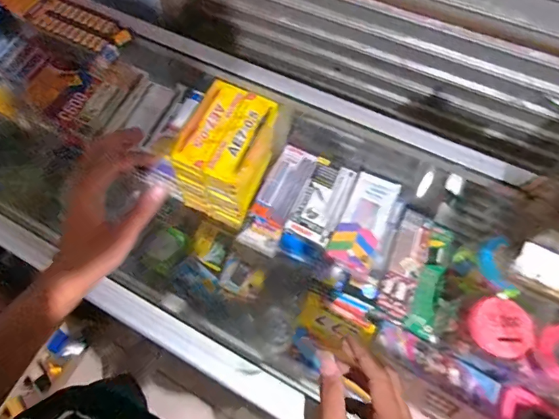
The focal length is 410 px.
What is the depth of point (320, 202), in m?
0.645
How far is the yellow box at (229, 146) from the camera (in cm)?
67.6
